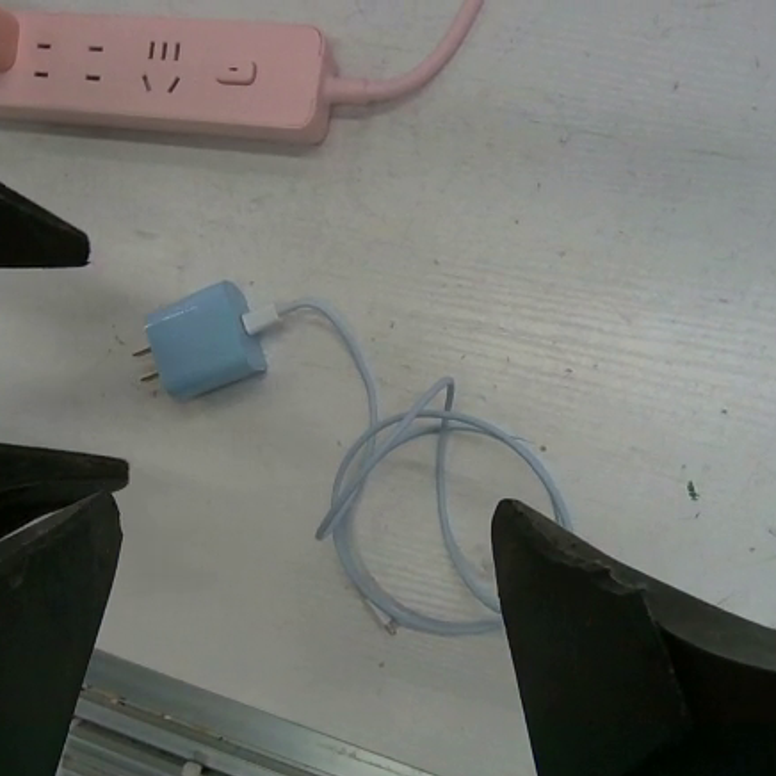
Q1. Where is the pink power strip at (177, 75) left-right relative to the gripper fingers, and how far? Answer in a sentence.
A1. Seen from the wrist camera, the pink power strip at (177, 75) is offset from the fingertips by 2.5 inches to the left.

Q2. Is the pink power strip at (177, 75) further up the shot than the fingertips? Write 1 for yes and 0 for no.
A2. 1.

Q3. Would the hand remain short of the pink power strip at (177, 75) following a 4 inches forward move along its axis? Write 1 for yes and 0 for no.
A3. 1

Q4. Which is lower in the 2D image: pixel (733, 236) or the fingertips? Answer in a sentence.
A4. The fingertips are lower in the 2D image.

